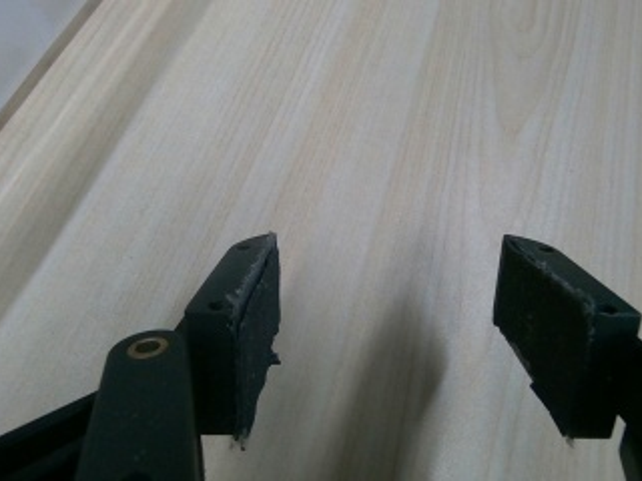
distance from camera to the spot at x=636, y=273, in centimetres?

That's 13.5 cm.

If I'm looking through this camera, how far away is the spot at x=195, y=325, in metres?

0.068 m.

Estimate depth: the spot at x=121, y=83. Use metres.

Close to 0.138 m.

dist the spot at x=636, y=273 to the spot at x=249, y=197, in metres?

They're about 0.127 m apart.

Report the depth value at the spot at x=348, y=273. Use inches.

Close to 4.9 in.

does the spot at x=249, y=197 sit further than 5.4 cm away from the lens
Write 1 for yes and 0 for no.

1

